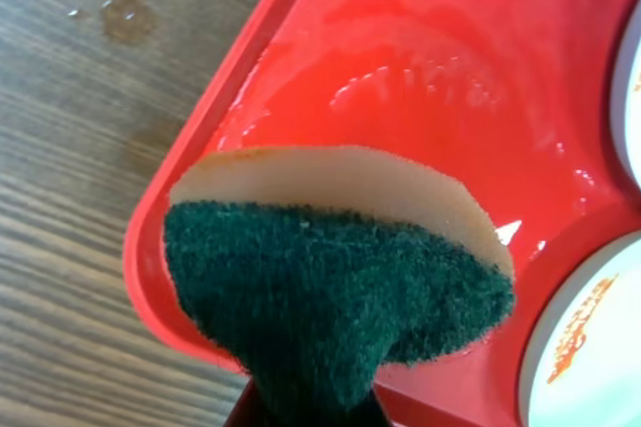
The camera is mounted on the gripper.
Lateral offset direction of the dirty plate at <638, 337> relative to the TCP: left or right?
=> right
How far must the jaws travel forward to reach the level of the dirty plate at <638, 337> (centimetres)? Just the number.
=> 18.2
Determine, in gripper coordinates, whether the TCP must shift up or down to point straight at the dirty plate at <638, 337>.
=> down
